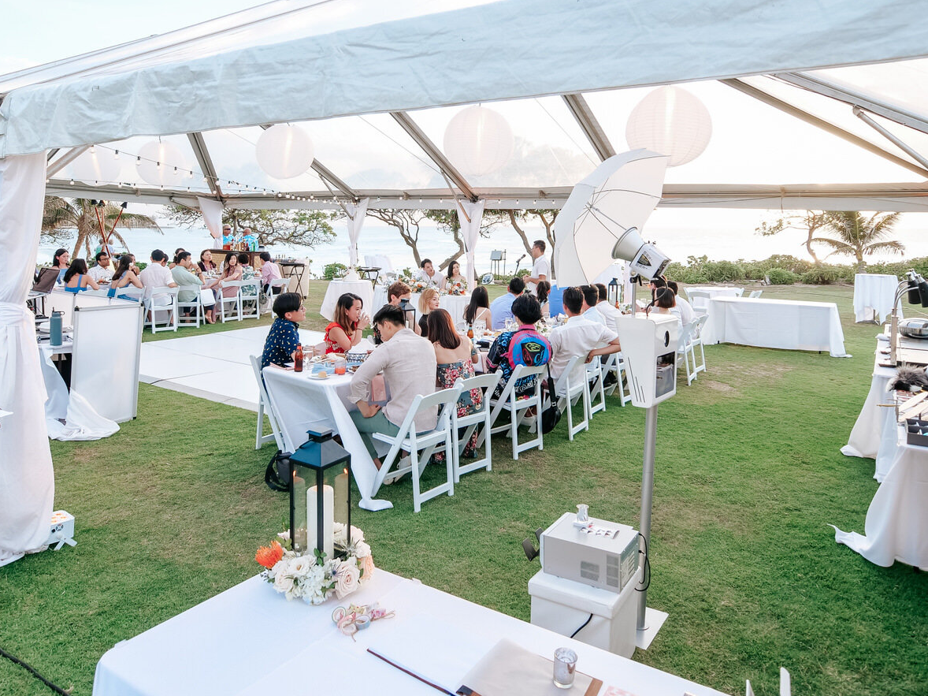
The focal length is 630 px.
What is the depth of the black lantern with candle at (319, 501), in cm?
181.4
